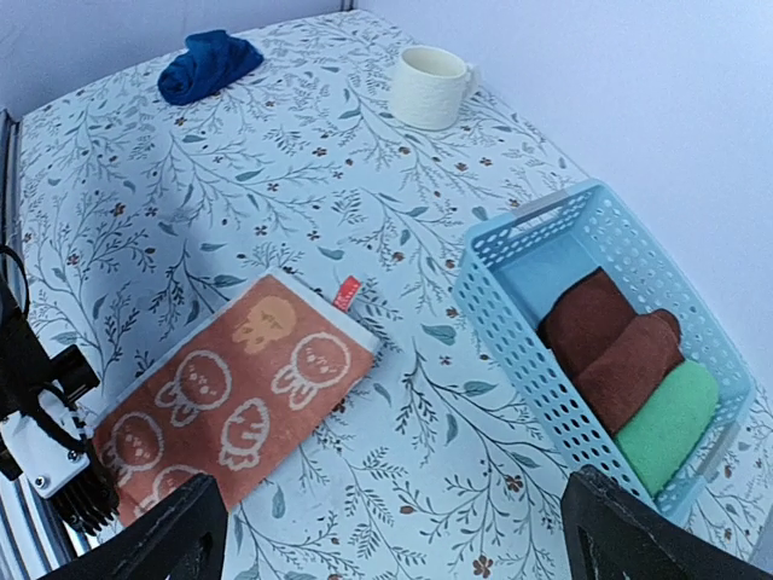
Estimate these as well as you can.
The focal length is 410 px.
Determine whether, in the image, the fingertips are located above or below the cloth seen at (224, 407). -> Below
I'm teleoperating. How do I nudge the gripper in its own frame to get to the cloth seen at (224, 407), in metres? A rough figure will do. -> 0.13 left, 0.12 down, 0.17 forward
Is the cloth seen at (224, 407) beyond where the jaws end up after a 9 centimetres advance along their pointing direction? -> Yes
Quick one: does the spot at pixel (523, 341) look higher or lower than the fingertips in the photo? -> Higher
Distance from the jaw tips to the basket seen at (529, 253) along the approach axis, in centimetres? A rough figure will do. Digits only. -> 34
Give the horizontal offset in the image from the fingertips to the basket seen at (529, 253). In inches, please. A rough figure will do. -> 6 right
